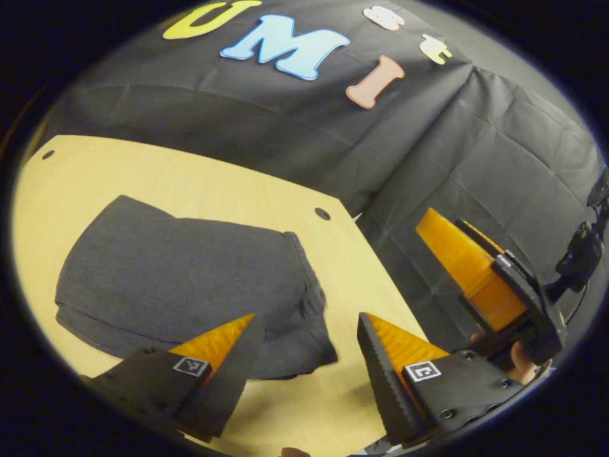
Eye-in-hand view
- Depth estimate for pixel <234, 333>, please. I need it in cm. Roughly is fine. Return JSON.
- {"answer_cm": 11}
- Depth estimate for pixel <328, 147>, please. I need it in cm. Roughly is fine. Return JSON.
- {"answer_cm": 77}
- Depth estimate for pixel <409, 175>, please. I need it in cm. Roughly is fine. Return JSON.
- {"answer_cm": 77}
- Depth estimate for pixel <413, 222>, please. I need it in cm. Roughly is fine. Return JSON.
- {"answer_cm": 84}
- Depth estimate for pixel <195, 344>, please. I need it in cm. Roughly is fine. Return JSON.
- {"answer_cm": 9}
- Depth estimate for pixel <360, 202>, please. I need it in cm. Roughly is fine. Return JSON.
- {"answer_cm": 96}
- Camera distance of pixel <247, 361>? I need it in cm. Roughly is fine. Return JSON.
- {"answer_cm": 9}
